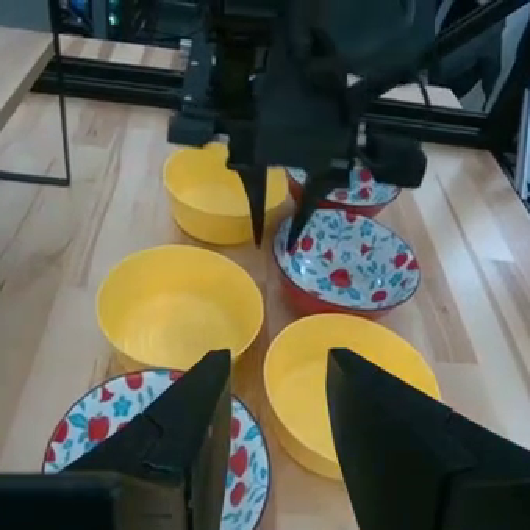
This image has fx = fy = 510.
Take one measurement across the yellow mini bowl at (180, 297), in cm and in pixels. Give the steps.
True size ≈ 11.9 cm
Edges: (97, 309), (261, 304)
Size in pixels = sqrt((261 - 97)^2 + (309 - 304)^2) = 164 px
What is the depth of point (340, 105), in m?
0.30
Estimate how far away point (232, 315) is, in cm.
40.5
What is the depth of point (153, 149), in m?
0.58
